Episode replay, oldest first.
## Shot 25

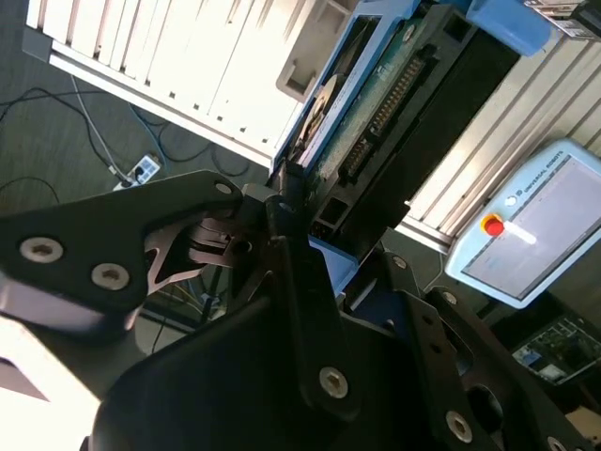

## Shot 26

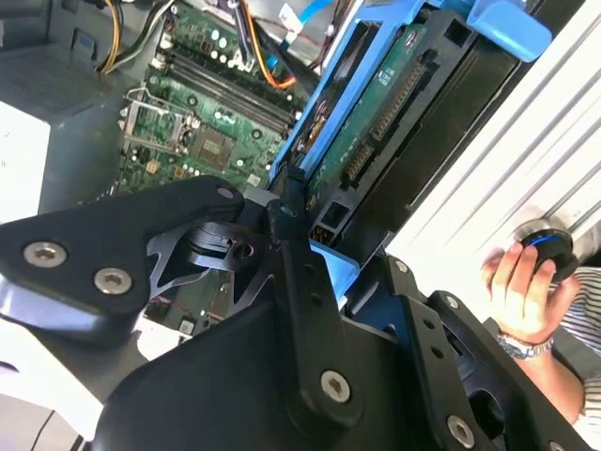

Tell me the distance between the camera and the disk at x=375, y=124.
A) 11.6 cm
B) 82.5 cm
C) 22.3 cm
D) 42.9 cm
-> A)
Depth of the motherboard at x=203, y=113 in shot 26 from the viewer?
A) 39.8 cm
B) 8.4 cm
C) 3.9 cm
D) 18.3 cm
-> A)
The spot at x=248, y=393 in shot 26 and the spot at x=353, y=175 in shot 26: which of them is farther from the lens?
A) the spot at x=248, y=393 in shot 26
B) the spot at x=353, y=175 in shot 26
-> B)
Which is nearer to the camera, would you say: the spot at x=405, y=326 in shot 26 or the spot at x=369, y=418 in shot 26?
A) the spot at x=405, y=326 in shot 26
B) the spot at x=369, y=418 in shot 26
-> B)
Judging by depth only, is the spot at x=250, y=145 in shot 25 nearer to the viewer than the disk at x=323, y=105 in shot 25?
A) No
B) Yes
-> A)
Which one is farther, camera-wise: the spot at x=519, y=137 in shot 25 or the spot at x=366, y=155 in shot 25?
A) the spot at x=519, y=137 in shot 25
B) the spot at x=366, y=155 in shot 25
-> A)
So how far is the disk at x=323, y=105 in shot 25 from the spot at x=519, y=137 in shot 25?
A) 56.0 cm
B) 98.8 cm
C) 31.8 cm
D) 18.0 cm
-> A)
